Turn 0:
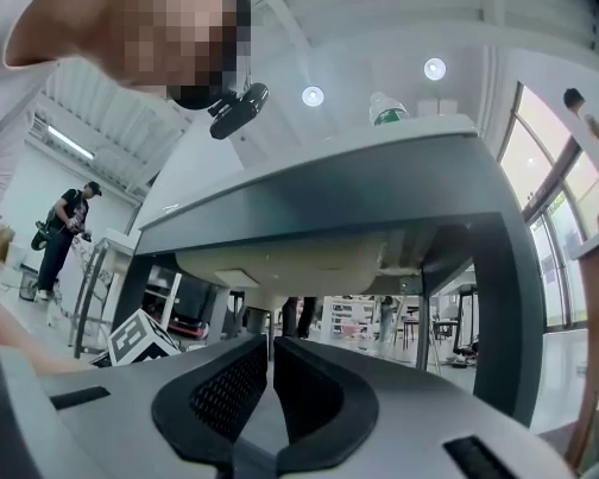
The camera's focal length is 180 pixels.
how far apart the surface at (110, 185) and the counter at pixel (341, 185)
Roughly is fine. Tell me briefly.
roughly 5.1 meters
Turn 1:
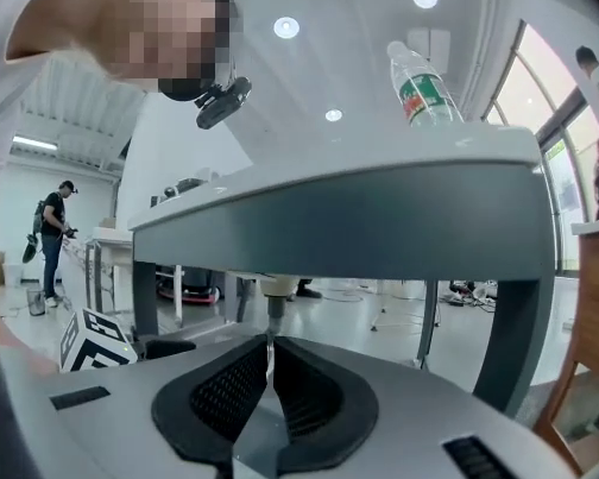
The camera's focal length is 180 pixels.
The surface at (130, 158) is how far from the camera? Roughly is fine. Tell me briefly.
Somewhere near 1.1 meters.
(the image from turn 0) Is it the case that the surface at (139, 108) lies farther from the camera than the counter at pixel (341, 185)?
yes
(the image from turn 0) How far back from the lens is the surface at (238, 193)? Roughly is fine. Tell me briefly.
0.2 meters, roughly.
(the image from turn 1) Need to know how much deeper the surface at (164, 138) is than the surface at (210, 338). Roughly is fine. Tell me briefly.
0.8 meters.
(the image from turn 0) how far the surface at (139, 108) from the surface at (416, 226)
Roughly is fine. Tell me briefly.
3.4 meters
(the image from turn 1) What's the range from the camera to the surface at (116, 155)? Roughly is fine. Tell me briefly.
Maybe 2.1 meters.
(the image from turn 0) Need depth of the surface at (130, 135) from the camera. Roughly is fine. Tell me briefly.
It's roughly 2.0 meters from the lens.
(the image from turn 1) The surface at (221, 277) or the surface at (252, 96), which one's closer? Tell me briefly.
The surface at (221, 277).
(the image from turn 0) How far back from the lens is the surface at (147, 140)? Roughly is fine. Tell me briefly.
Looks like 2.2 meters.
